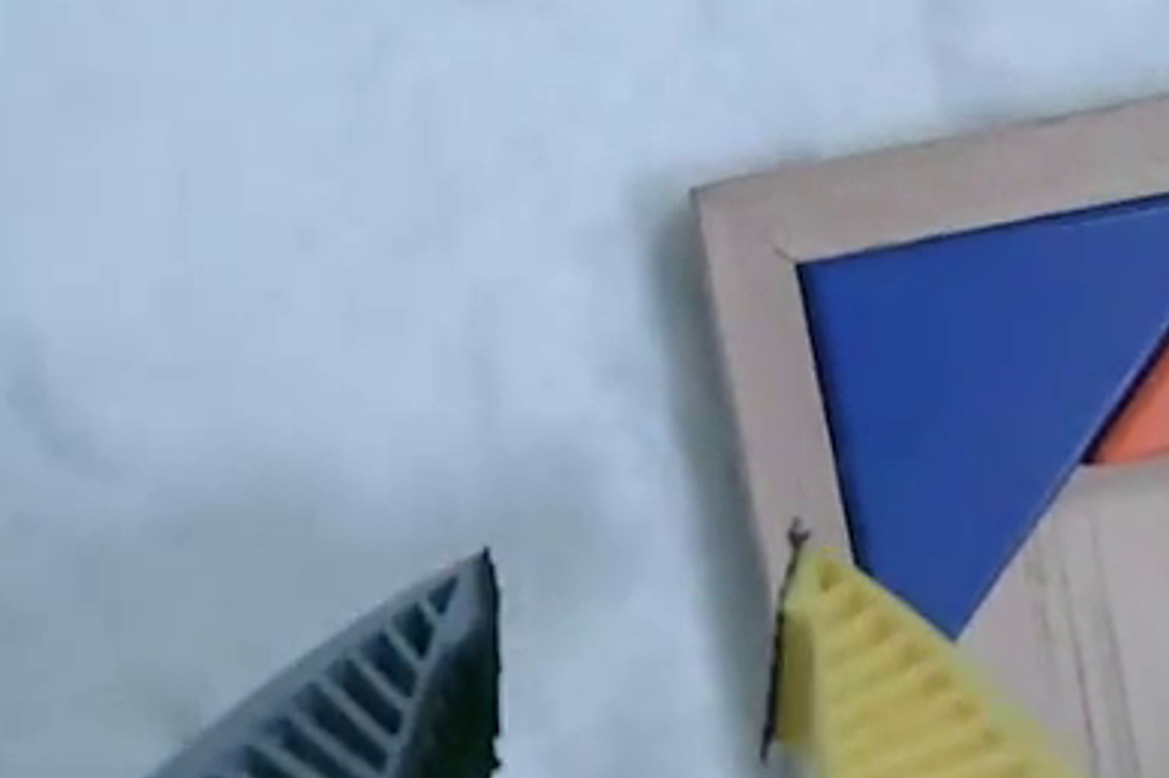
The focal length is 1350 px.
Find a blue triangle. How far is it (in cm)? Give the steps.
Location: (978, 352)
Edges: (880, 250), (1111, 413)
Size in the image = sqrt((1111 - 880)**2 + (413 - 250)**2) = 283 px
Physical size ~ 2.9 cm
Depth = focal length * physical size / size in the image = 1350 * 2.9 / 283 = 13.8 cm
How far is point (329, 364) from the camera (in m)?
0.151
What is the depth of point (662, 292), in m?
0.150
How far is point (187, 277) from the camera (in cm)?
15.1
